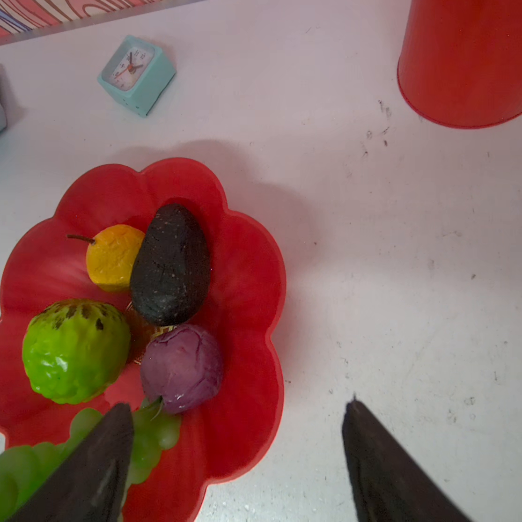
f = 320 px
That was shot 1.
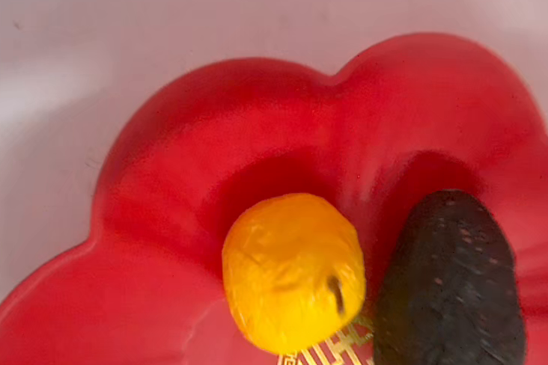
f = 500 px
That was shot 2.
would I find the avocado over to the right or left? right
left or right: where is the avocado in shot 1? left
